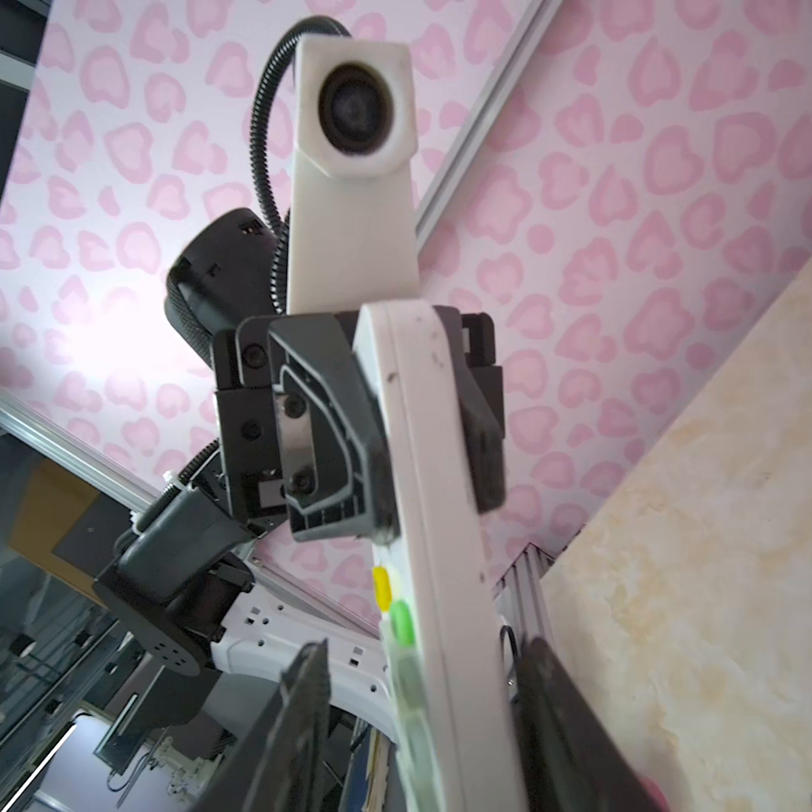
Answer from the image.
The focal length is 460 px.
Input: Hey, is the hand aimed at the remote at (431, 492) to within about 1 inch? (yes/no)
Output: no
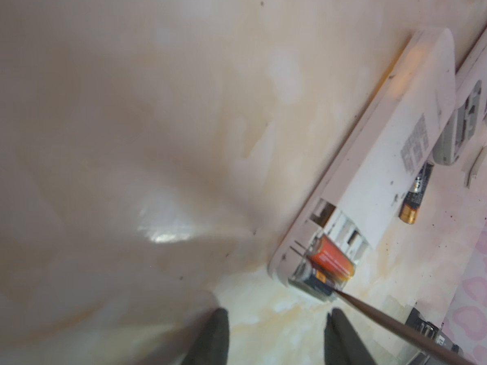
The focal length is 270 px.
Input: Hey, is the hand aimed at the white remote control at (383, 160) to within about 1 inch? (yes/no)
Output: no
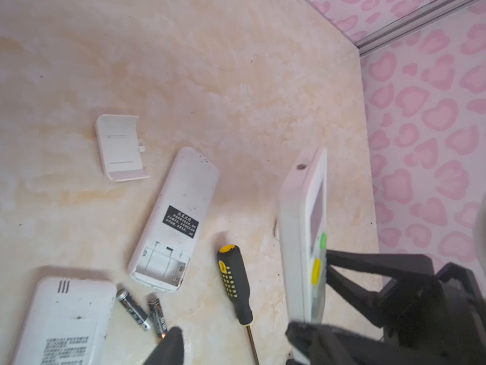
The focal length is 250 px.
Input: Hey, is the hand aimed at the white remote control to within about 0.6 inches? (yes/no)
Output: no
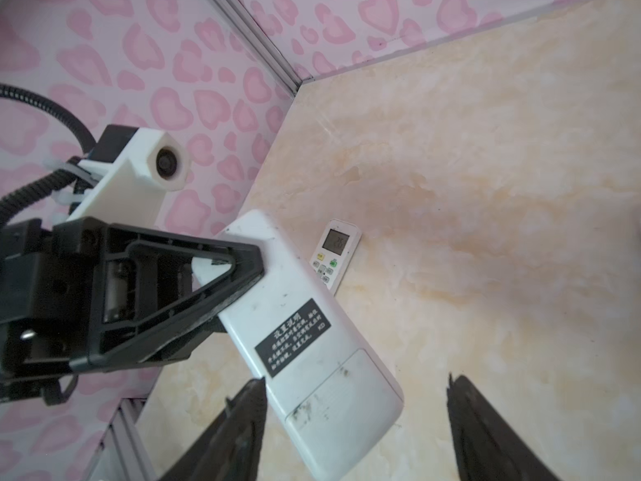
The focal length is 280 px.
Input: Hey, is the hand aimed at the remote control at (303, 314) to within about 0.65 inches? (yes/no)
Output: no
